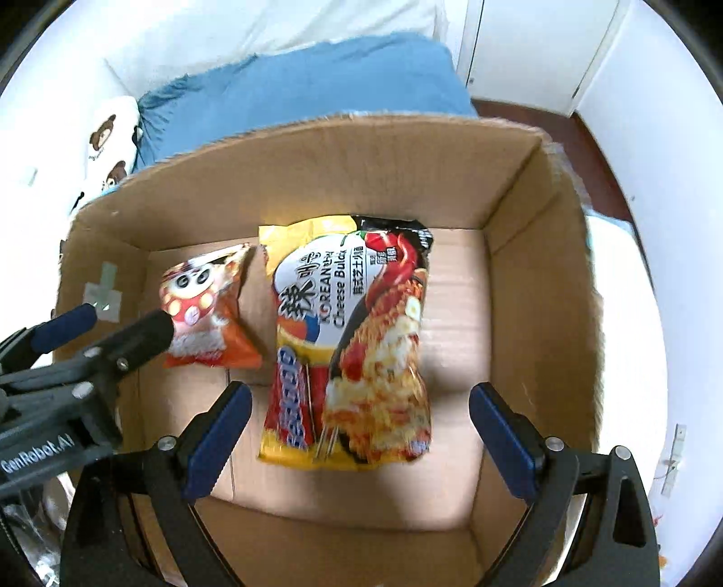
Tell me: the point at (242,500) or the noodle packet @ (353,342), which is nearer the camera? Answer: The noodle packet @ (353,342).
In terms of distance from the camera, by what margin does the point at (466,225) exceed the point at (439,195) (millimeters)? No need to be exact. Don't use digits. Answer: Thirty-nine millimetres.
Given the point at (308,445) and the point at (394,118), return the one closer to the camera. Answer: The point at (394,118).
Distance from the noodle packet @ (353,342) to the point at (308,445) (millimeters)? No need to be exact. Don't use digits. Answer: Eighty-one millimetres.
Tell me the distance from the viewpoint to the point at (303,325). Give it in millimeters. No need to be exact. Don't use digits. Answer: One hundred eighty millimetres.
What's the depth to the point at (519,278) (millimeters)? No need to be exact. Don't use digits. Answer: One hundred fifty-four millimetres.
